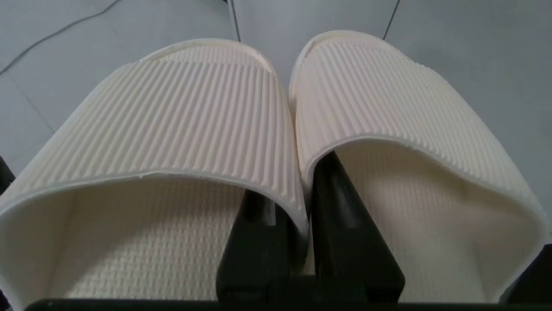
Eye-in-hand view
<question>How far into the scene is the spot at pixel (x=457, y=77), counting from the camera?</question>
<answer>Approximately 28.7cm.</answer>
<question>What distance is the spot at pixel (x=453, y=44) from the camera at?</question>
<answer>Approximately 27.0cm.</answer>
<question>The spot at pixel (x=292, y=28): less than 100cm from camera? (yes/no)</question>
<answer>Yes.</answer>
